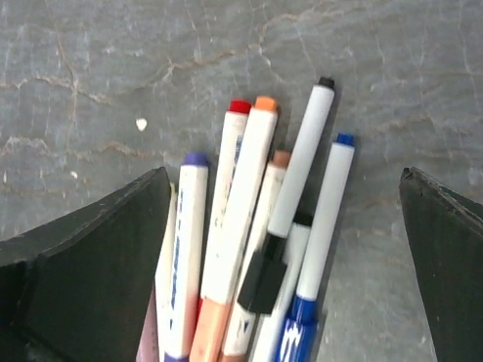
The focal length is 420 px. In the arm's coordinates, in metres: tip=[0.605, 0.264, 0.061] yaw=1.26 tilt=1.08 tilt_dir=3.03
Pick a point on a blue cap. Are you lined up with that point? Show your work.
Blue cap: at (195, 157)
Going straight down, the gripper lands at: (319, 180)
Offset right in the image ≈ -0.059 m
Offset up in the image ≈ 0.011 m
Image right, in the arm's axes = (cos(yaw), sin(yaw)) = (cos(1.26), sin(1.26)) = (0.306, 0.952)
Image up, in the arm's axes = (-sin(yaw), cos(yaw)) = (-0.952, 0.306)
Move = offset right × image right + offset up × image up = -0.059 × (0.306, 0.952) + 0.011 × (-0.952, 0.306) = (-0.029, -0.053) m
Target = tip + move = (0.605, 0.264) + (-0.029, -0.053) = (0.576, 0.211) m
Length of the move = √((-0.029)² + (-0.053)²) = 0.060 m
Lined up (within 0.02 m)? 0.060 ≥ 0.02, so no
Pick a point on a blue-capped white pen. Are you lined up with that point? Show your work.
Blue-capped white pen: at (298, 333)
Going straight down, the gripper lands at: (319, 180)
Offset right in the image ≈ -0.008 m
Offset up in the image ≈ -0.064 m
Image right, in the arm's axes = (cos(yaw), sin(yaw)) = (cos(1.26), sin(1.26)) = (0.306, 0.952)
Image up, in the arm's axes = (-sin(yaw), cos(yaw)) = (-0.952, 0.306)
Move = offset right × image right + offset up × image up = -0.008 × (0.306, 0.952) + (-0.064) × (-0.952, 0.306) = (0.058, -0.027) m
Target = tip + move = (0.605, 0.264) + (0.058, -0.027) = (0.663, 0.237) m
Length of the move = √(0.058² + (-0.027)²) = 0.064 m
Lined up (within 0.02 m)? 0.064 ≥ 0.02, so no
